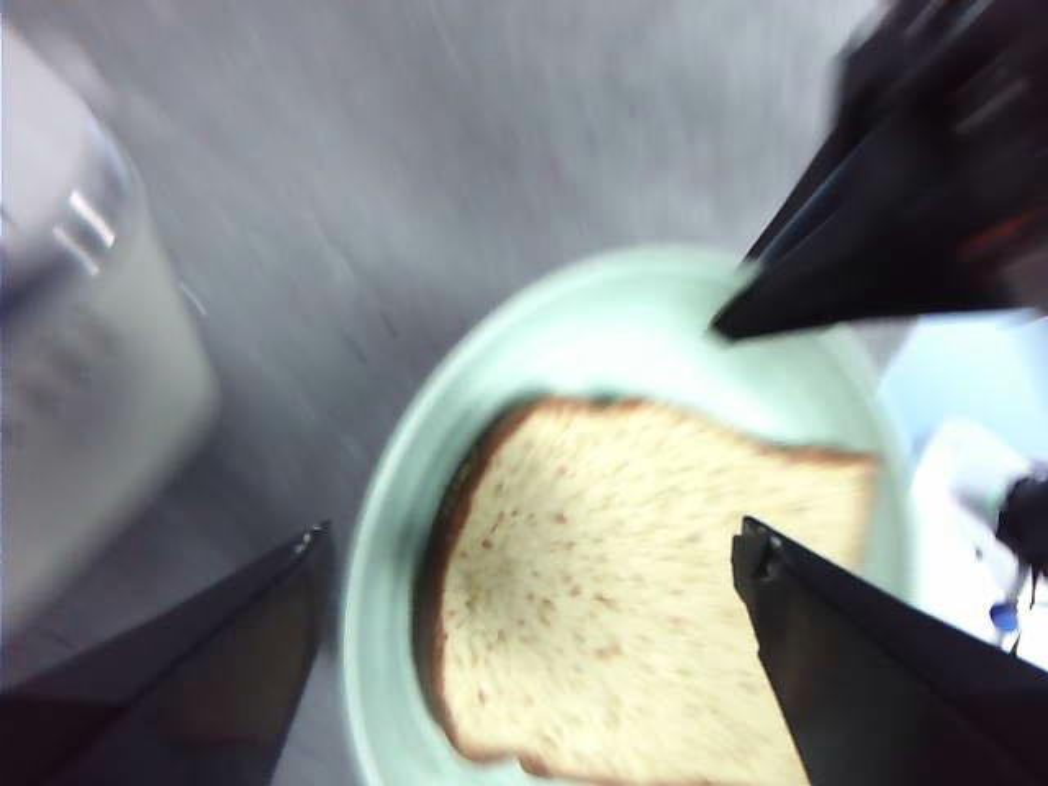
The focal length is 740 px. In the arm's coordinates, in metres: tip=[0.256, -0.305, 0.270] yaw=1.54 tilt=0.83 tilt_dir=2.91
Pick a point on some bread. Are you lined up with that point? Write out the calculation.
Bread: pixel (639, 591)
Spot straight below the gripper: (471, 647)
Offset right in the image ≈ 0.048 m
Offset up in the image ≈ 0.015 m
Image right, in the arm's axes = (cos(yaw), sin(yaw)) = (cos(1.54), sin(1.54)) = (0.031, 1.000)
Image up, in the arm's axes = (-sin(yaw), cos(yaw)) = (-1.000, 0.031)
Move = offset right × image right + offset up × image up = 0.048 × (0.031, 1.000) + 0.015 × (-1.000, 0.031) = (-0.014, 0.048) m
Goal = tip + move = (0.256, -0.305) + (-0.014, 0.048) = (0.242, -0.257) m
Length of the move = √((-0.014)² + 0.048²) = 0.050 m
Lined up (within 0.02 m)? 0.050 ≥ 0.02, so no
